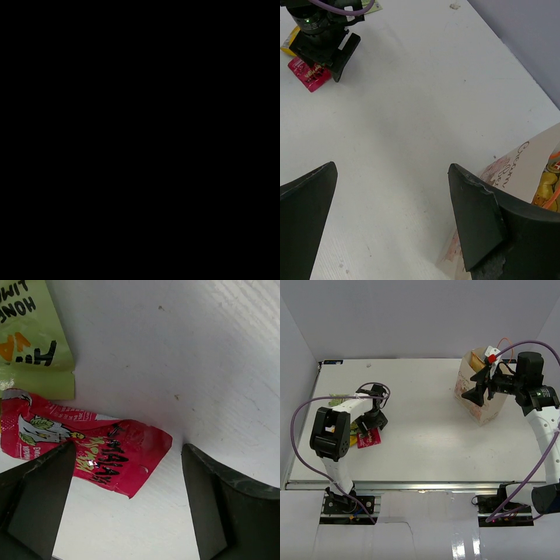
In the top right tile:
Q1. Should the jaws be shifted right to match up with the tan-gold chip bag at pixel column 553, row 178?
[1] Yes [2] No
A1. 1

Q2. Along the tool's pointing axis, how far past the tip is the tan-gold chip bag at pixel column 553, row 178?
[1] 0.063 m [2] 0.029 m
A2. 1

